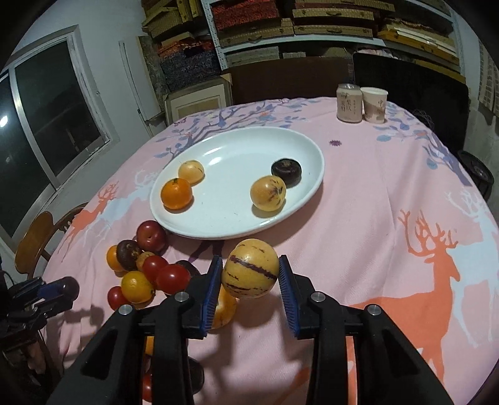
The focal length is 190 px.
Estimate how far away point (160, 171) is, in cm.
39.2
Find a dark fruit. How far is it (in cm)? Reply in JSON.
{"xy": [288, 169], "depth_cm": 24.0}
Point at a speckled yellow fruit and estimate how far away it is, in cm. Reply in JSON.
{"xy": [250, 273], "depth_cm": 10.5}
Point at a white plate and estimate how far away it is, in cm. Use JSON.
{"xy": [234, 158], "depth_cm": 33.6}
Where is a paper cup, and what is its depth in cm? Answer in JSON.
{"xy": [373, 96], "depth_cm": 31.7}
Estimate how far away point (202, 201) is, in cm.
26.8
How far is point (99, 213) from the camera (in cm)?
33.2
